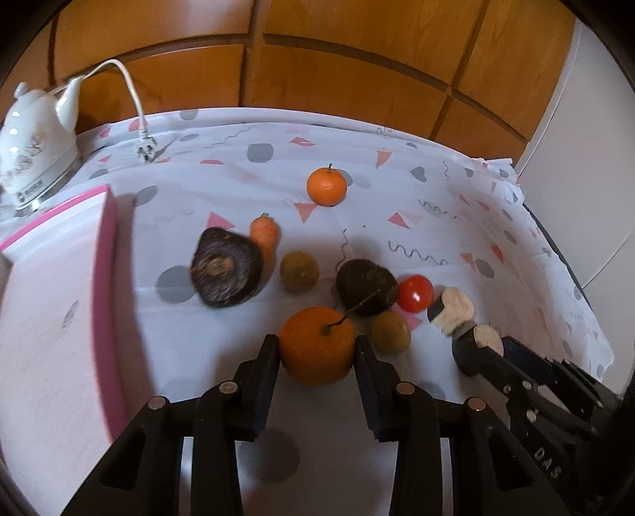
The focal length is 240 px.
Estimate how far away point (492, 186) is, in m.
0.40
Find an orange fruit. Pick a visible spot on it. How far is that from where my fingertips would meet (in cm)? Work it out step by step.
Where the fingertips would meet: pixel (314, 339), depth ≈ 13.1 cm
Orange fruit: pixel (314, 355), depth ≈ 10.0 cm
Ahead = object depth - fingertip depth = 10.0 - 13.1 = -3.1 cm
Right of the fingertips ≈ 0.0 cm
Down from the fingertips ≈ -0.1 cm
Straight-line distance = √(ahead² + right² + down²) = √((-3.1)² + 0.0² + (-0.1)²) = 3.1 cm
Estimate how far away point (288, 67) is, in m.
0.28
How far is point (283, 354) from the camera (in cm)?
10.7
